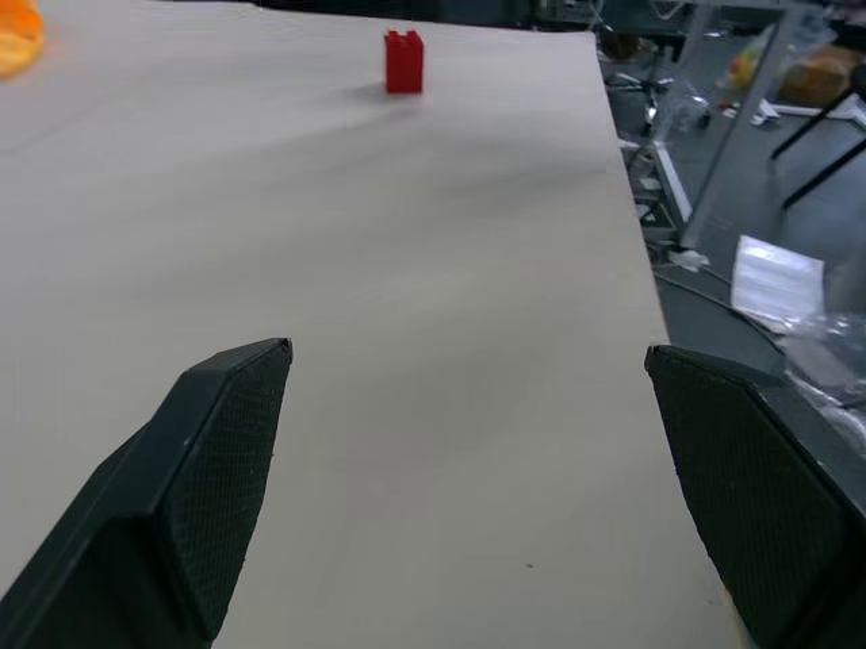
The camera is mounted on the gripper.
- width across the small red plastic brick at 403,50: 3.2 centimetres
